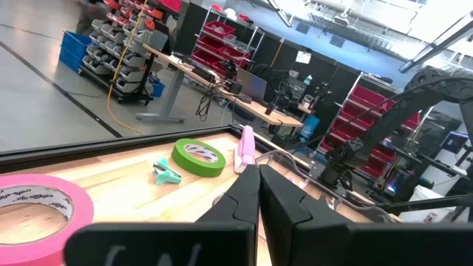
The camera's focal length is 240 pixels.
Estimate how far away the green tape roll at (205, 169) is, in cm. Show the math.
Physical size ≈ 11.5 cm
Edge pixels: (173, 149), (224, 166)
Size in pixels = √((224 − 173)² + (166 − 149)²) = 54 px
Distance from the camera = focal length × physical size / size in pixels = 240 × 11.5 / 54 = 51.1 cm
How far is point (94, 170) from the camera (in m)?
0.370
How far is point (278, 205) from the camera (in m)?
0.072
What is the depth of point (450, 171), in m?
3.212
